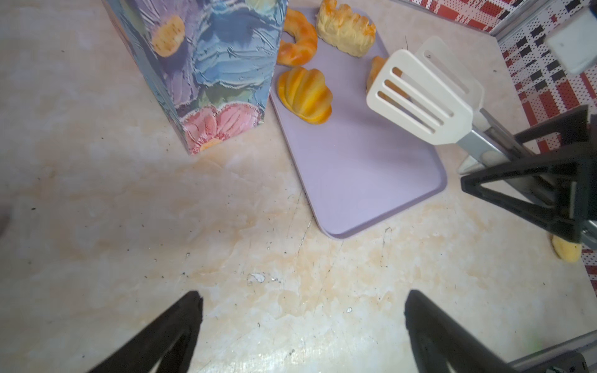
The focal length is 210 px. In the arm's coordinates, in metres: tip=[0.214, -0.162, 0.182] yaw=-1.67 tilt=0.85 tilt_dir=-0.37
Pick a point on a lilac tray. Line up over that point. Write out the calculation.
Lilac tray: at (367, 170)
Spot straight below the gripper: (258, 280)
Gap right in the picture: about 0.165 m
Gap up in the picture: about 0.150 m
Picture right, in the arm's axes = (cos(yaw), sin(yaw)) = (cos(-1.67), sin(-1.67)) = (-0.099, -0.995)
Picture up, in the arm's axes = (-sin(yaw), cos(yaw)) = (0.995, -0.099)
Move = gap right * picture right + gap up * picture up = 0.165 * (-0.099, -0.995) + 0.150 * (0.995, -0.099) = (0.133, -0.179) m
New position = tip + move = (0.214, -0.162) + (0.133, -0.179) = (0.347, -0.341) m
Length of the move = sqrt(0.133^2 + (-0.179)^2) = 0.223 m
Lined up before the move (within 0.02 m)? 0.223 >= 0.02, so no
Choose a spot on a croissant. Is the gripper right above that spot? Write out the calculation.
Croissant: at (305, 96)
Spot straight below the gripper: (258, 280)
Gap right in the picture: about 0.047 m
Gap up in the picture: about 0.225 m
Picture right, in the arm's axes = (cos(yaw), sin(yaw)) = (cos(-1.67), sin(-1.67)) = (-0.099, -0.995)
Picture up, in the arm's axes = (-sin(yaw), cos(yaw)) = (0.995, -0.099)
Move = gap right * picture right + gap up * picture up = 0.047 * (-0.099, -0.995) + 0.225 * (0.995, -0.099) = (0.219, -0.069) m
New position = tip + move = (0.214, -0.162) + (0.219, -0.069) = (0.433, -0.231) m
Length of the move = sqrt(0.219^2 + (-0.069)^2) = 0.230 m
Lined up (within 0.02 m)? 0.230 >= 0.02, so no
